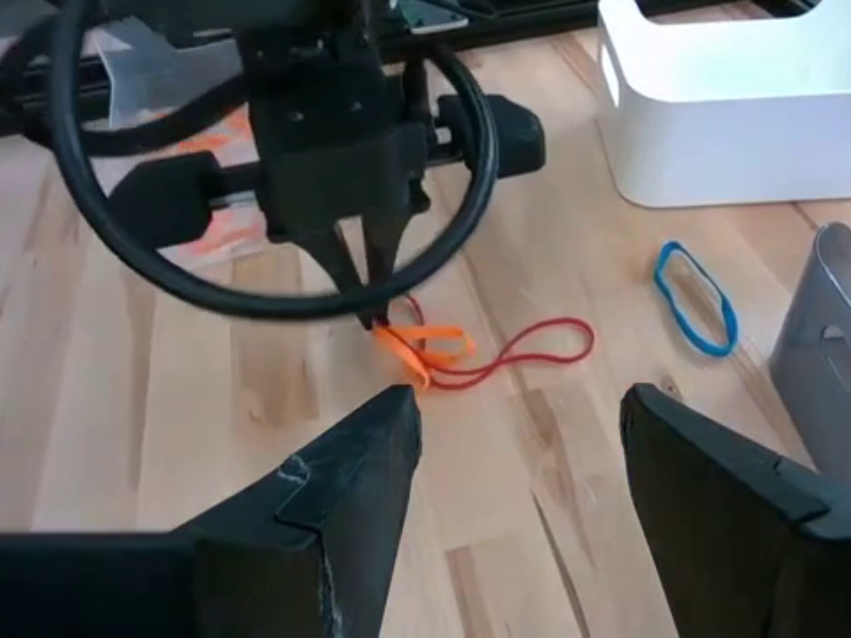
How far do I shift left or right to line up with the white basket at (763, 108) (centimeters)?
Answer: 14 centimeters to the right
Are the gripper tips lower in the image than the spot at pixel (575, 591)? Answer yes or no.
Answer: no
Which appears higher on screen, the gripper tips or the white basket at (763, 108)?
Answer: the white basket at (763, 108)
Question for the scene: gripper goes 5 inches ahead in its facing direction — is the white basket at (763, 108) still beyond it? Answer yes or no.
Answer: yes
